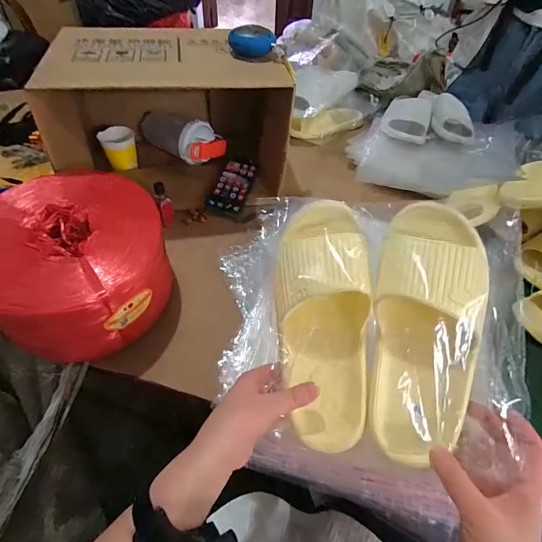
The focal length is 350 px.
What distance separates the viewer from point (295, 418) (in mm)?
360

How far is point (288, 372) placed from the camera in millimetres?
365

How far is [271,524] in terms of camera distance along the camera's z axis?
465 millimetres

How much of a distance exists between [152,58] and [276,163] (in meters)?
0.277

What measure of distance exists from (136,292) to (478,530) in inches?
16.66

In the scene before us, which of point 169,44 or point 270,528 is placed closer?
point 270,528

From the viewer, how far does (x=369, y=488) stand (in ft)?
1.232

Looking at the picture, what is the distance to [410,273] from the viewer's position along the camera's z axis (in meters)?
0.332

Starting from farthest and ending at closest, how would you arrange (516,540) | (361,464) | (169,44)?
(169,44) → (361,464) → (516,540)

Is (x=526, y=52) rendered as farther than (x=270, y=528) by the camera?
Yes

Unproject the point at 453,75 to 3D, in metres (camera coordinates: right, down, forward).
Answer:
(0.549, -0.588, 1.042)

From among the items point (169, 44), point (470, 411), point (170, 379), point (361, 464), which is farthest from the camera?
point (169, 44)

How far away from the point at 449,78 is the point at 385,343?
1.046 m

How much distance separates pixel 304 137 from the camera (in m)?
0.902

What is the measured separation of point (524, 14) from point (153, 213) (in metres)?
1.014

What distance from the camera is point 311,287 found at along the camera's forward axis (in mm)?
348

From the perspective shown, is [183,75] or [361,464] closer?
[361,464]

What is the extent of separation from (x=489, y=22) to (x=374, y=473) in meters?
1.103

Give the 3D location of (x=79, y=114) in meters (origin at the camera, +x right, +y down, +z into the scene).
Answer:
(-0.355, -0.289, 0.639)

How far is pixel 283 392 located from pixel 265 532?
254 mm

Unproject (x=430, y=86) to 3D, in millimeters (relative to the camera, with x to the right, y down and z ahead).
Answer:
(477, -553, 1034)

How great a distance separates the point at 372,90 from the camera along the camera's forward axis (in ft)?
3.362

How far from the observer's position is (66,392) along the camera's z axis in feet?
1.468
